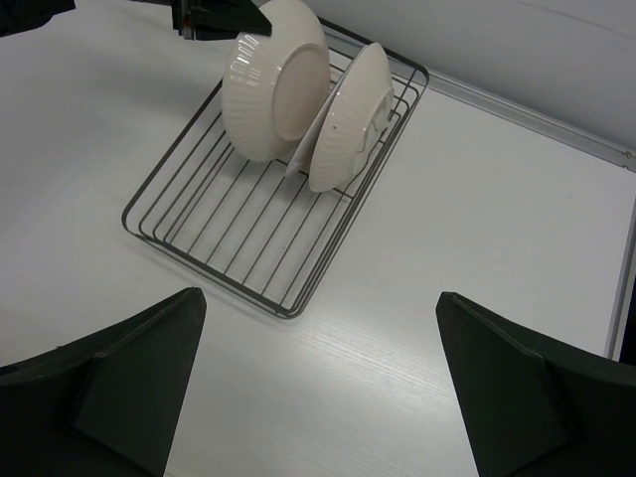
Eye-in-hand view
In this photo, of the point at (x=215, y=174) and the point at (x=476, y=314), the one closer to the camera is the point at (x=476, y=314).
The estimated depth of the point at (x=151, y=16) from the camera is 68.6 cm.
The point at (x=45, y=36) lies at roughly 66.3 cm from the camera.
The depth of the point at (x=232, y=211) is 58.9 cm.
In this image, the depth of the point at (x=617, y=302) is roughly 58.6 cm.
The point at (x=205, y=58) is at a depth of 66.6 cm.
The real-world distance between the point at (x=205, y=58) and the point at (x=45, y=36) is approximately 27.6 cm.
